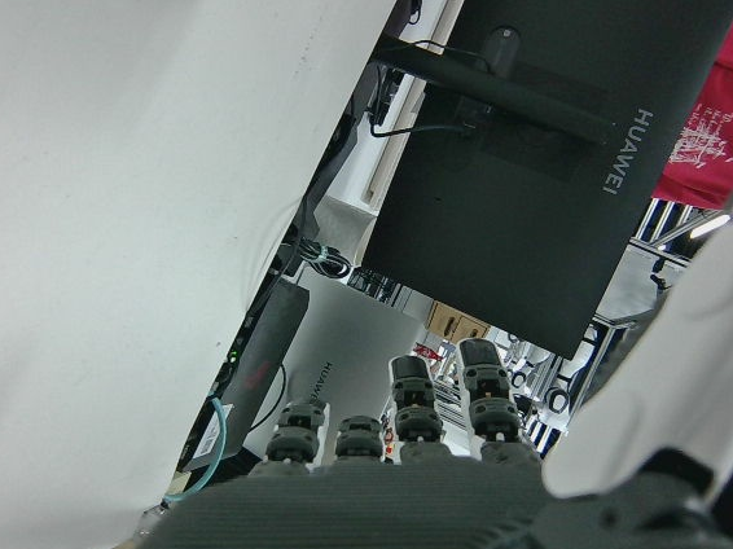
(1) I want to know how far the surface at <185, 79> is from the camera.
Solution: The depth is 14.5 inches.
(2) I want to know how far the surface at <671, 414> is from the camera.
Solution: The depth is 3.5 inches.
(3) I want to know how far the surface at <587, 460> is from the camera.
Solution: The depth is 3.8 inches.
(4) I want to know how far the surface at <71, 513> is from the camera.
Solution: The depth is 18.2 inches.
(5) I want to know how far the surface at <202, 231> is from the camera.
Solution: The depth is 18.2 inches.
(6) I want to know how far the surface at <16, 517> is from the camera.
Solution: The depth is 15.6 inches.
